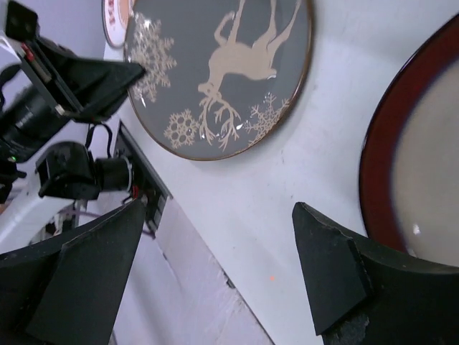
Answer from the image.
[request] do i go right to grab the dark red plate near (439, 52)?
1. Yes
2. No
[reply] 1.
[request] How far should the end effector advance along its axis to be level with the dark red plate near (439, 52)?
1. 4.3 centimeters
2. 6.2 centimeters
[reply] 2.
